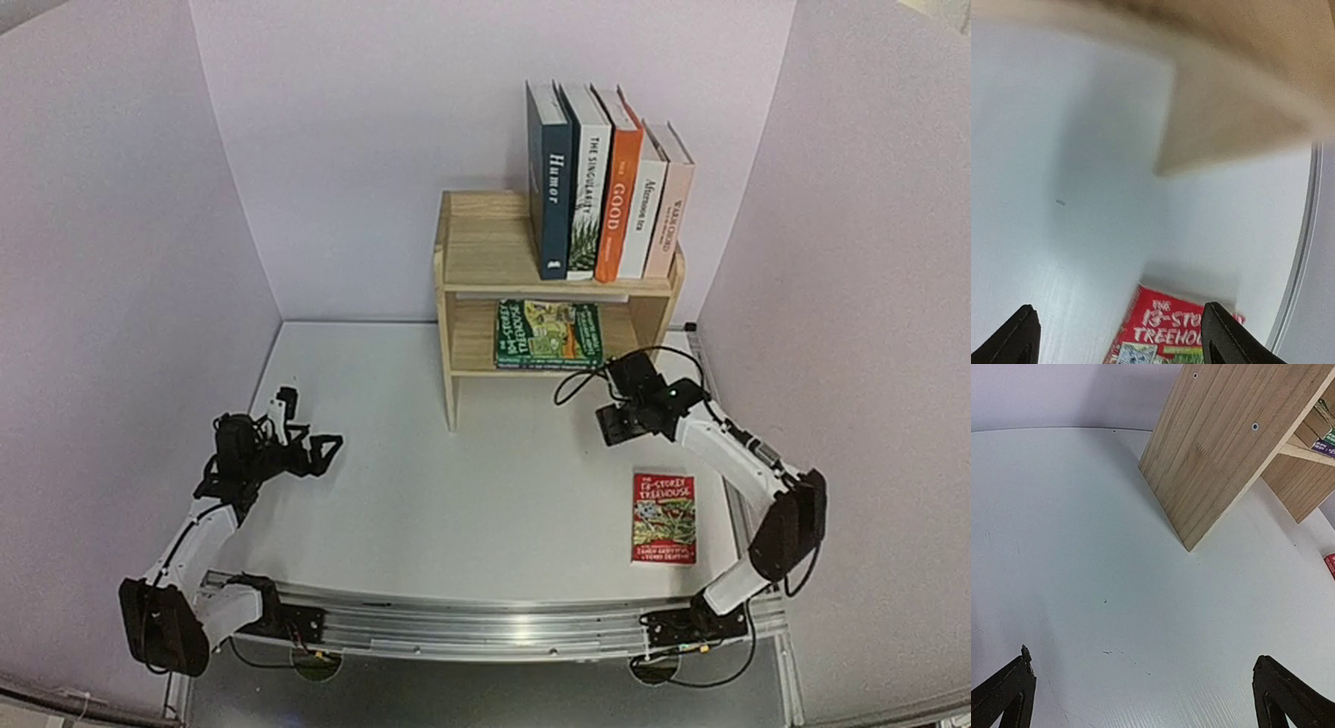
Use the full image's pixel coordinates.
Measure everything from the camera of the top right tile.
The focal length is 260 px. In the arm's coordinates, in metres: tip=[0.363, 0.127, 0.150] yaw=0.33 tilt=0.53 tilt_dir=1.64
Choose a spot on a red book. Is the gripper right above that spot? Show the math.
Red book: at (1177, 339)
Going straight down, the gripper lands at: (1096, 247)
Error right in the picture ≈ 0.079 m
Error up in the picture ≈ -0.102 m
Picture right, in the arm's axes = (cos(yaw), sin(yaw)) = (cos(0.33), sin(0.33)) = (0.946, 0.324)
Picture up, in the arm's axes = (-sin(yaw), cos(yaw)) = (-0.324, 0.946)
Move = error right × picture right + error up × picture up = 0.079 × (0.946, 0.324) + (-0.102) × (-0.324, 0.946) = (0.108, -0.071) m
New position = tip + move = (0.363, 0.127) + (0.108, -0.071) = (0.471, 0.056) m
Distance to move = √(0.108² + (-0.071)²) = 0.129 m
Lined up (within 0.02 m)? 0.129 ≥ 0.02, so no
